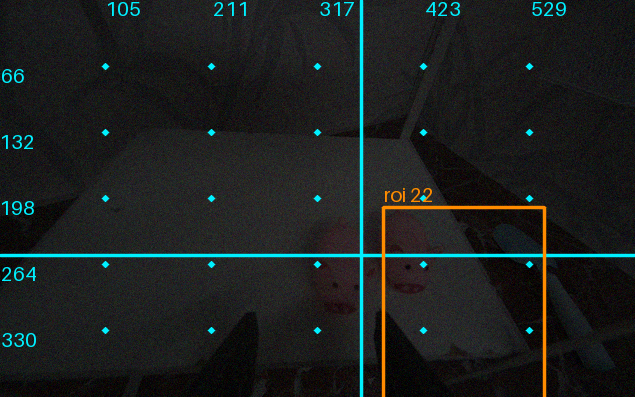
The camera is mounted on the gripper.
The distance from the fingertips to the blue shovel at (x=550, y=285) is forty centimetres.
